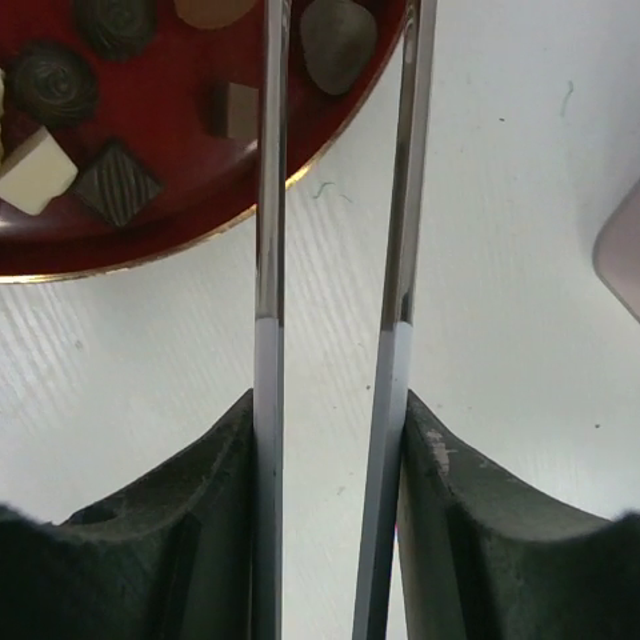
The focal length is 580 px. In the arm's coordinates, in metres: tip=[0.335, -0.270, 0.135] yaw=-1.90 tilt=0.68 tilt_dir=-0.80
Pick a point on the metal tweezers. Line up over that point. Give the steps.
Metal tweezers: at (392, 366)
Where the gripper would land: (238, 292)
Gap right in the image ≈ 0.000 m
Gap up in the image ≈ 0.020 m, after correcting for the viewing angle (in raw pixels, the point is below the landing spot)
Image right, in the arm's axes = (cos(yaw), sin(yaw)) = (cos(-1.90), sin(-1.90)) = (-0.323, -0.946)
Image up, in the arm's axes = (-sin(yaw), cos(yaw)) = (0.946, -0.323)
Move = gap right * image right + gap up * image up = 0.000 * (-0.323, -0.946) + 0.020 * (0.946, -0.323) = (0.019, -0.006) m
New position = tip + move = (0.335, -0.270) + (0.019, -0.006) = (0.354, -0.276) m
Distance to move = sqrt(0.019^2 + (-0.006)^2) = 0.01992 m
Lined up before moving (within 0.02 m)? 0.01992 < 0.02, so yes
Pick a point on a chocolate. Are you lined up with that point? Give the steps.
Chocolate: at (118, 187)
Where the gripper would land: (238, 292)
Gap right in the image ≈ -0.046 m
Gap up in the image ≈ 0.049 m
Image right, in the arm's axes = (cos(yaw), sin(yaw)) = (cos(-1.90), sin(-1.90)) = (-0.323, -0.946)
Image up, in the arm's axes = (-sin(yaw), cos(yaw)) = (0.946, -0.323)
Move = gap right * image right + gap up * image up = -0.046 * (-0.323, -0.946) + 0.049 * (0.946, -0.323) = (0.061, 0.028) m
New position = tip + move = (0.335, -0.270) + (0.061, 0.028) = (0.396, -0.242) m
Distance to move = sqrt(0.061^2 + 0.028^2) = 0.067 m
Lined up (within 0.02 m)? 0.067 >= 0.02, so no
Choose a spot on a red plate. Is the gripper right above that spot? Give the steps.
Red plate: at (59, 246)
Where the gripper would land: (238, 292)
Gap right in the image ≈ -0.069 m
Gap up in the image ≈ 0.027 m
Image right, in the arm's axes = (cos(yaw), sin(yaw)) = (cos(-1.90), sin(-1.90)) = (-0.323, -0.946)
Image up, in the arm's axes = (-sin(yaw), cos(yaw)) = (0.946, -0.323)
Move = gap right * image right + gap up * image up = -0.069 * (-0.323, -0.946) + 0.027 * (0.946, -0.323) = (0.048, 0.057) m
New position = tip + move = (0.335, -0.270) + (0.048, 0.057) = (0.383, -0.213) m
Distance to move = sqrt(0.048^2 + 0.057^2) = 0.075 m
Lined up (within 0.02 m)? 0.075 >= 0.02, so no
